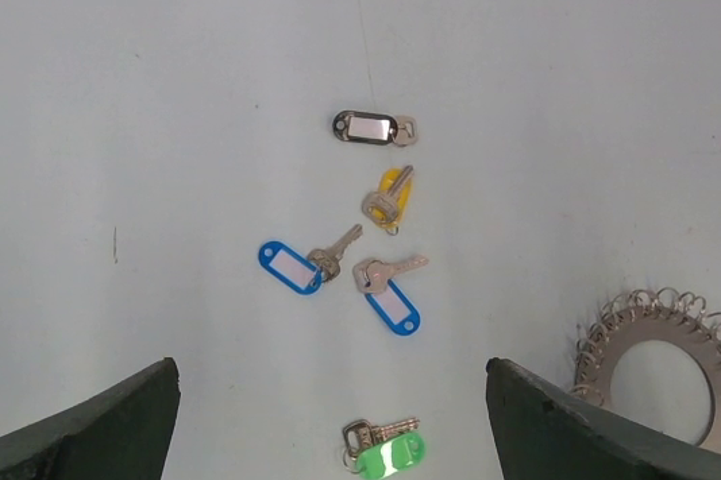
[request] how far left or right do the fingers have to go to be in line with the blue tag at pixel (280, 260)
Roughly is fine. Tell me briefly.
[reply] Close to 4 centimetres to the left.
[request] How far off is the green-tagged key from the hand's fingertips? Roughly is fine. Tell me briefly.
[reply] approx 22 centimetres
[request] If the hand keeps moving straight where it points, how far until the fingertips are level with the blue tag at pixel (280, 260)? Roughly is fine. Tell me briefly.
[reply] It's 18 centimetres.
